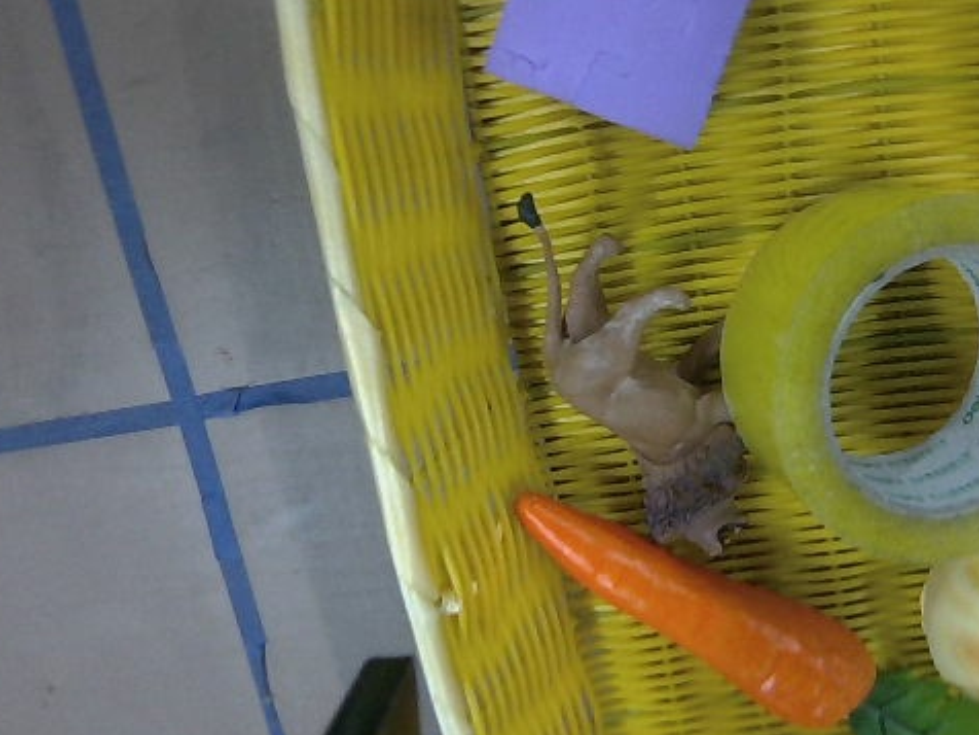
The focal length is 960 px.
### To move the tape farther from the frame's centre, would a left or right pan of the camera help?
left

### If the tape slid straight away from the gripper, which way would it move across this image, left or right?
right

